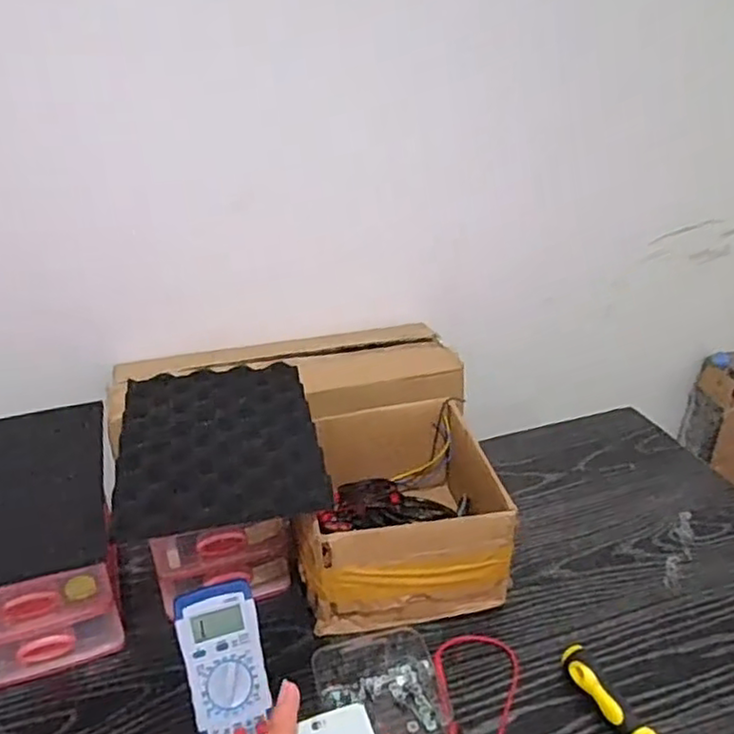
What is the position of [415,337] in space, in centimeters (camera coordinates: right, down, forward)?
(8.8, -5.5, 121.7)

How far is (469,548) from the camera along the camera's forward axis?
24.36 inches

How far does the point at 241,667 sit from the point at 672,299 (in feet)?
4.23

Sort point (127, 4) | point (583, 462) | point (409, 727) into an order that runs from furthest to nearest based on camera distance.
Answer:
1. point (127, 4)
2. point (583, 462)
3. point (409, 727)

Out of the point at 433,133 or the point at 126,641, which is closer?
the point at 126,641

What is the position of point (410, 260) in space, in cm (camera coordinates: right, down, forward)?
(10.0, -24.7, 152.2)

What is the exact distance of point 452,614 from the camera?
685 mm

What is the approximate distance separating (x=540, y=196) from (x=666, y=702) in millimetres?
1060

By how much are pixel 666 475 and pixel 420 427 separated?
343mm

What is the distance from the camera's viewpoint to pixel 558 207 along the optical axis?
1426mm

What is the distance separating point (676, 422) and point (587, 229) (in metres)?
0.53

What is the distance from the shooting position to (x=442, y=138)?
1.39 m

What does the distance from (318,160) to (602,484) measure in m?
0.92

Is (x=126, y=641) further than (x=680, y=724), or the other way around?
(x=126, y=641)

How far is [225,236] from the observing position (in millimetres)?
1502

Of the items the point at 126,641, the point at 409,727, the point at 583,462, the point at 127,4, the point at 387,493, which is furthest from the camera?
the point at 127,4

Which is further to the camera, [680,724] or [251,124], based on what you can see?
[251,124]

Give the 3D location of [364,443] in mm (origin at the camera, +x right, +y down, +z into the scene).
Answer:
(-3, 94, 814)

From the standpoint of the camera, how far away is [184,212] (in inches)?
58.95

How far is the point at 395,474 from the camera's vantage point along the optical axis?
826 mm

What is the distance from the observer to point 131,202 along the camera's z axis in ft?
4.88

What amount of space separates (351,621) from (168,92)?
47.10 inches

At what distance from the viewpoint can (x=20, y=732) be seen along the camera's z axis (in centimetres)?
57.9
